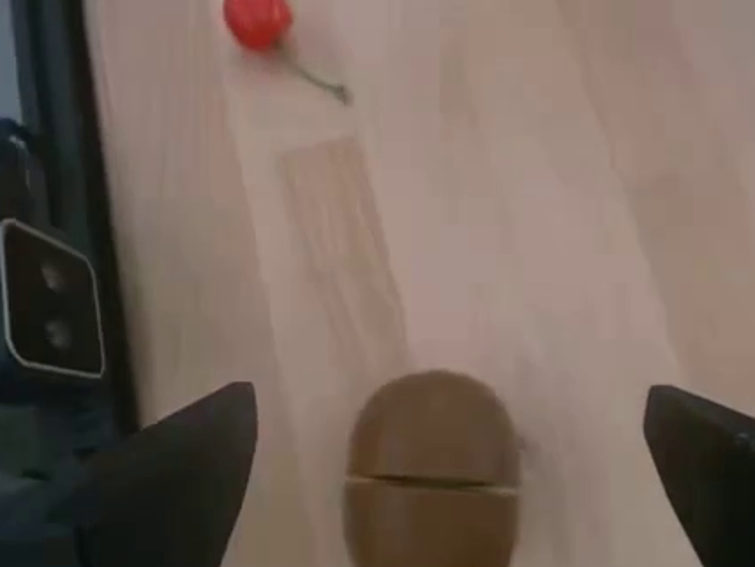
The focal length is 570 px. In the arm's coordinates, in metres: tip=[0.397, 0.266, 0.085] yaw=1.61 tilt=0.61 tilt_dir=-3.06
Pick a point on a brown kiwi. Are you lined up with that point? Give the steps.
Brown kiwi: at (433, 486)
Where the gripper would land if it went straight down: (451, 429)
Gap right in the image ~ -0.006 m
Gap up in the image ~ -0.017 m
Image right, in the arm's axes = (cos(yaw), sin(yaw)) = (cos(1.61), sin(1.61)) = (-0.039, 0.999)
Image up, in the arm's axes = (-sin(yaw), cos(yaw)) = (-0.999, -0.039)
Move = gap right * image right + gap up * image up = -0.006 * (-0.039, 0.999) + (-0.017) * (-0.999, -0.039) = (0.017, -0.005) m
Goal = tip + move = (0.397, 0.266) + (0.017, -0.005) = (0.414, 0.261) m
Distance to move = sqrt(0.017**2 + (-0.005)**2) = 0.018 m
Lined up (within 0.02 m)? 0.018 < 0.02, so yes
